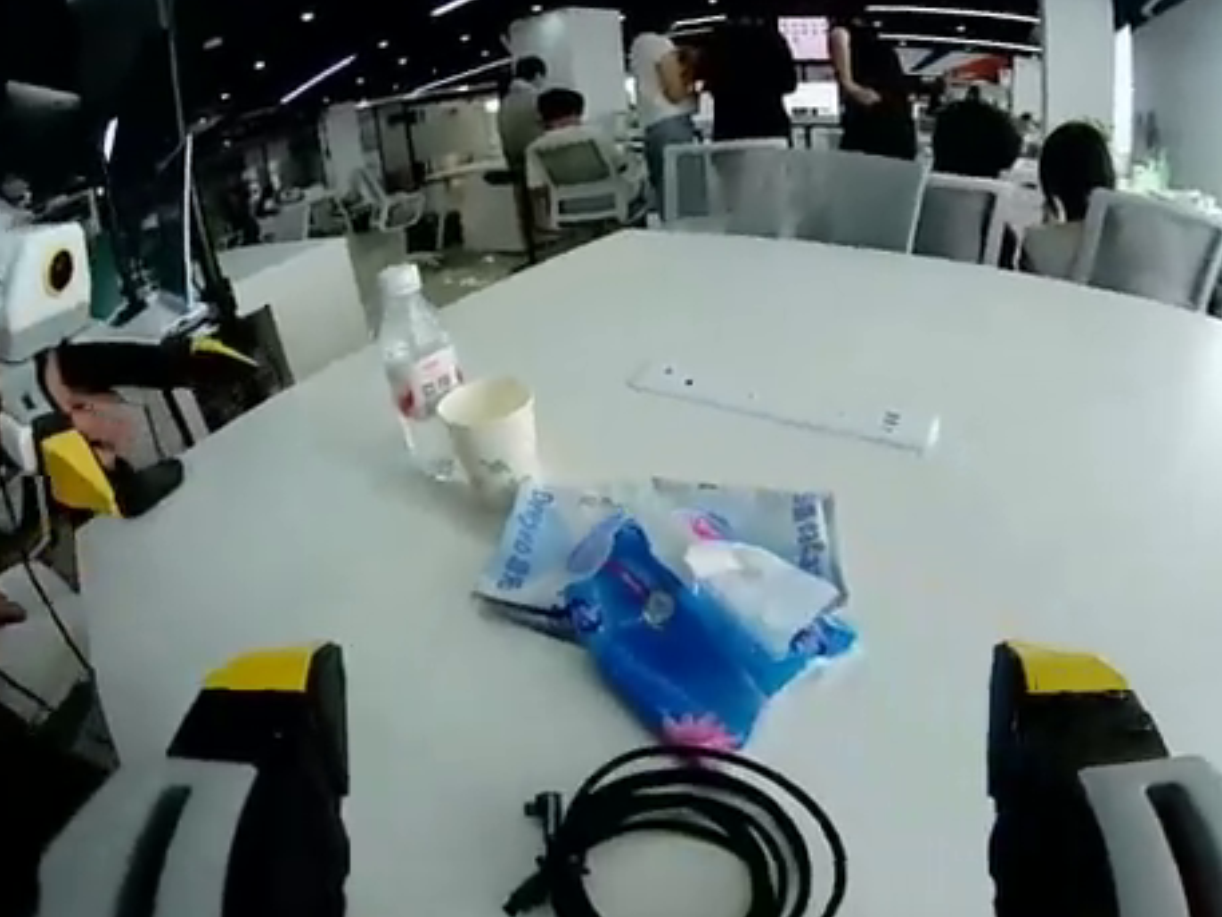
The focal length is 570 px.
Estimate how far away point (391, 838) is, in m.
0.194
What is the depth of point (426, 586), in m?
0.354
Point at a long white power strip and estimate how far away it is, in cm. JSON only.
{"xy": [854, 415], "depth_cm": 49.4}
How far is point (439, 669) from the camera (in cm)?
29.2
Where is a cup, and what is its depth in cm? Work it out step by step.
Pixel: (485, 431)
Opposite edges: (457, 458), (533, 423)
Apparent size = sqrt((533 - 457)^2 + (458 - 423)^2) = 84 px
Real size ≈ 6.1 cm
Distance = focal length * real size / apparent size = 570 * 6.1 / 84 = 41.4 cm
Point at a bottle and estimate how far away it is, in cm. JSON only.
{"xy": [421, 356], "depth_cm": 40.3}
